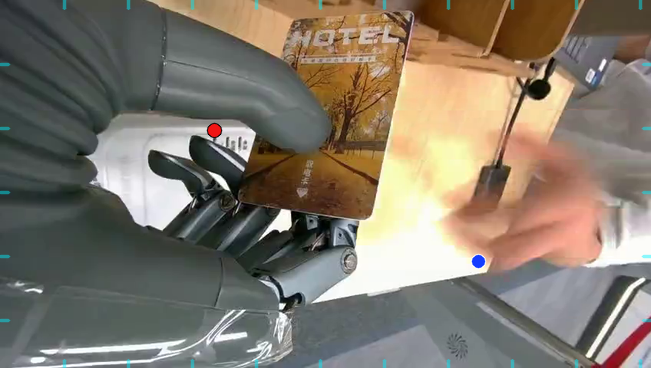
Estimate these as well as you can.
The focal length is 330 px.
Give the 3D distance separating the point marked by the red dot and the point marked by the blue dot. That's roughly 19.2 in.
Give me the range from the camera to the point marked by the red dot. The point marked by the red dot sits about 7.6 in away.
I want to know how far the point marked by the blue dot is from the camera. It's roughly 21.1 in from the lens.
